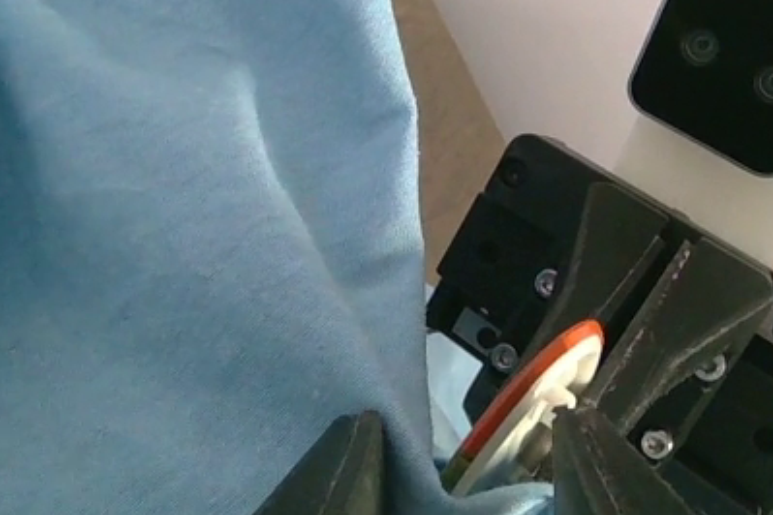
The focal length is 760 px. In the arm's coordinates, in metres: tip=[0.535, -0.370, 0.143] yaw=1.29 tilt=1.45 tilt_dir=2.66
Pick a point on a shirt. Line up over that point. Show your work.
Shirt: at (132, 237)
Where the gripper would land: (456, 461)
Offset right in the picture ~ -0.032 m
Offset up in the picture ~ 0.035 m
Picture right, in the arm's axes = (cos(yaw), sin(yaw)) = (cos(1.29), sin(1.29)) = (0.277, 0.961)
Picture up, in the arm's axes = (-sin(yaw), cos(yaw)) = (-0.961, 0.277)
Move = offset right * picture right + offset up * picture up = -0.032 * (0.277, 0.961) + 0.035 * (-0.961, 0.277) = (-0.042, -0.021) m
Goal = tip + move = (0.535, -0.370) + (-0.042, -0.021) = (0.493, -0.391) m
Distance to move = sqrt((-0.042)**2 + (-0.021)**2) = 0.047 m
Lined up already (within 0.02 m)? 0.047 >= 0.02, so no
